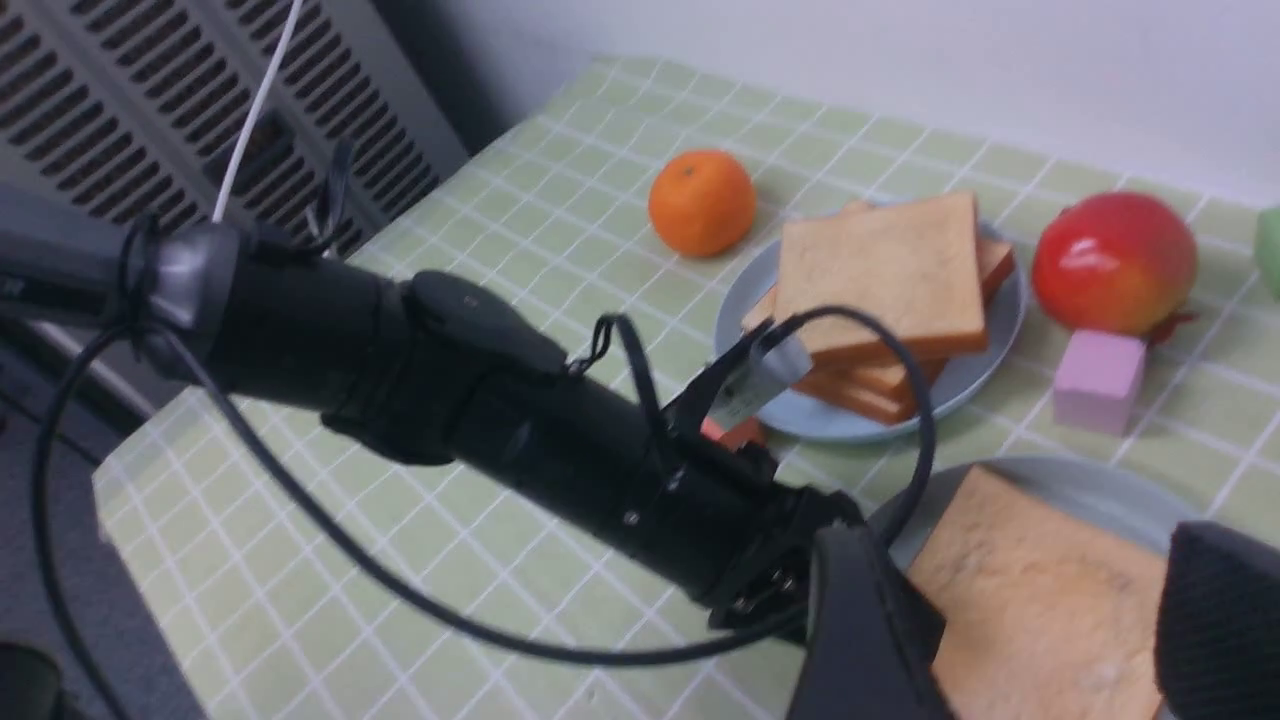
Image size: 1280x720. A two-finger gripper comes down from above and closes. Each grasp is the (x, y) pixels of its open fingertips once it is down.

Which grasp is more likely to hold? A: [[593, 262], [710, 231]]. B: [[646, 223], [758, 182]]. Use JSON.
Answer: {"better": "B", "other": "finger_hits_object"}

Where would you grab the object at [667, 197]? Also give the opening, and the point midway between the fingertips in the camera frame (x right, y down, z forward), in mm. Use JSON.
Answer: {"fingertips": [[646, 232], [760, 180]], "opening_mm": 90, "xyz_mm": [31, -122, 651]}

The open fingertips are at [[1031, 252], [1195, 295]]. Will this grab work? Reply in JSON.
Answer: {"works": true}

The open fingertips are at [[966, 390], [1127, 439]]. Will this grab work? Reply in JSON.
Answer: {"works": false, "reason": "off_balance"}

